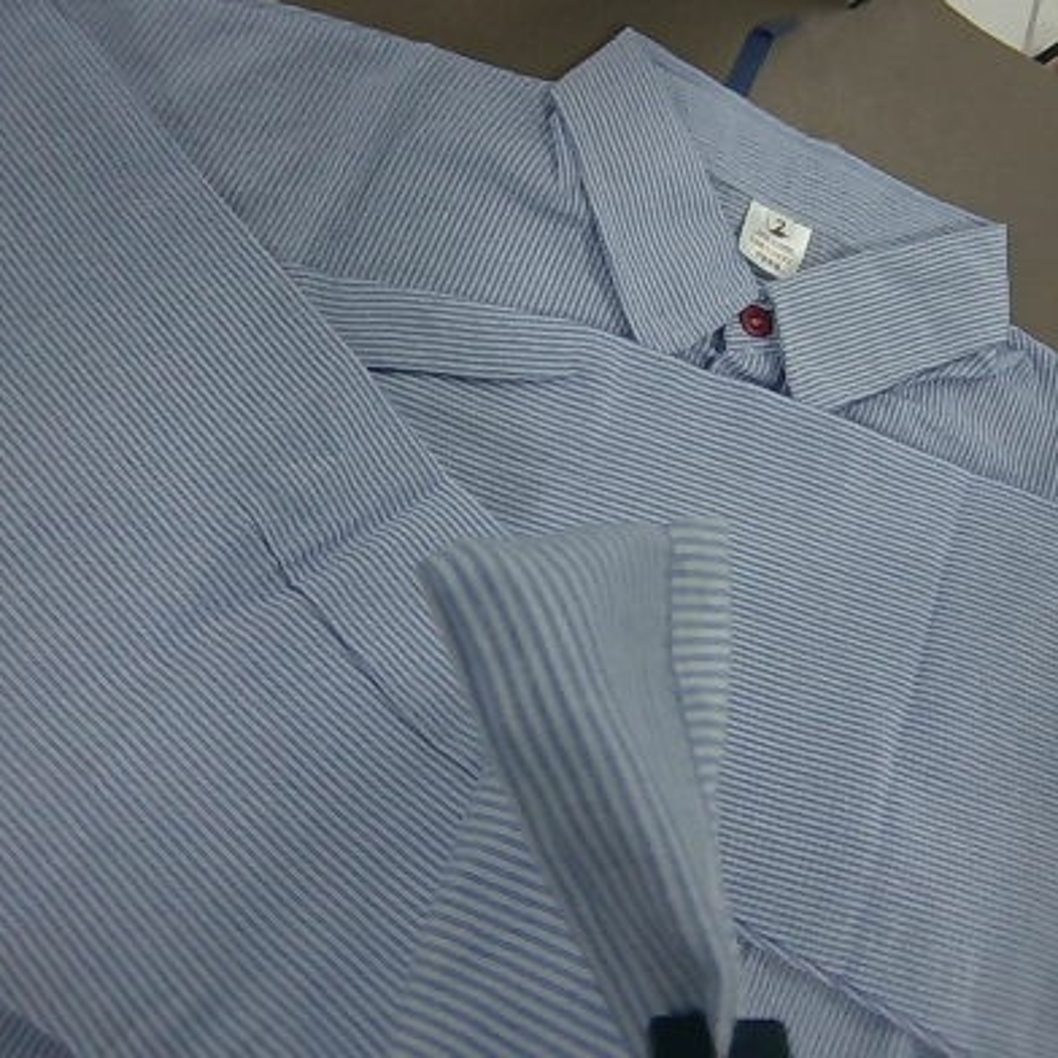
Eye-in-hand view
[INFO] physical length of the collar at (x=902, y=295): 159mm
